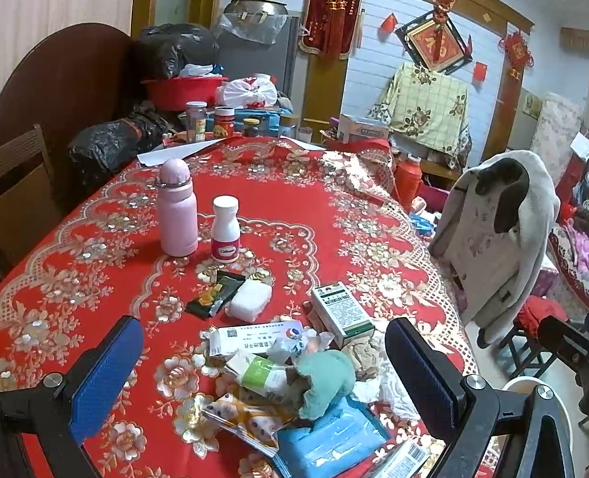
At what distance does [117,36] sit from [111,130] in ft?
2.303

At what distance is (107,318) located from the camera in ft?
1.114

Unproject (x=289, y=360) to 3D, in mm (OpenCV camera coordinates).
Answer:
(-4, 135, 304)

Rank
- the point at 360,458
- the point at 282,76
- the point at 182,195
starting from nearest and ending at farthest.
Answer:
1. the point at 360,458
2. the point at 182,195
3. the point at 282,76

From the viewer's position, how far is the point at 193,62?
112.6 cm

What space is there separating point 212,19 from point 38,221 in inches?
90.31

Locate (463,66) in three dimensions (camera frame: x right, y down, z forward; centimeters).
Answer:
(183.1, -178.9, 227.1)

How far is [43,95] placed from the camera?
25.69 inches

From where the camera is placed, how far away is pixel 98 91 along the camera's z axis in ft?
3.253

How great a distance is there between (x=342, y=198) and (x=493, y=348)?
1.414 meters

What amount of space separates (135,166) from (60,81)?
22.53 inches

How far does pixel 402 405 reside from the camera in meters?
0.294

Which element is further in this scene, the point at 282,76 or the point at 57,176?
the point at 282,76

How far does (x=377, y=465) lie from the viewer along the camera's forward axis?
0.234 m

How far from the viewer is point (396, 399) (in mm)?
302

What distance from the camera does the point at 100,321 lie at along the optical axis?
33.2cm

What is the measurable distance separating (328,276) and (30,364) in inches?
19.44

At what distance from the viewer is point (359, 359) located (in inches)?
12.63

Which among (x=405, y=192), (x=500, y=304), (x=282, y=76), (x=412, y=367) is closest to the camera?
(x=412, y=367)

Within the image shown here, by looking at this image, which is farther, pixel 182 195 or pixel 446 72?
pixel 446 72

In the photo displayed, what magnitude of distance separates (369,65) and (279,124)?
6.347ft

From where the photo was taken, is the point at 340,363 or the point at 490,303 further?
the point at 490,303

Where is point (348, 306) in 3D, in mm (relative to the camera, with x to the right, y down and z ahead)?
(77, 93, 394)
